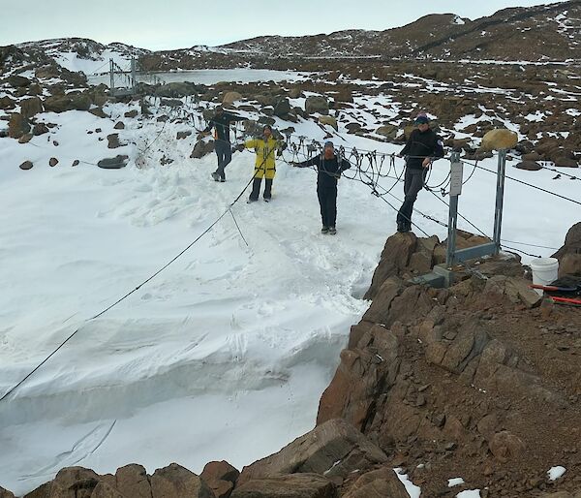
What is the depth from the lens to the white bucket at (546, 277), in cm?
616.8
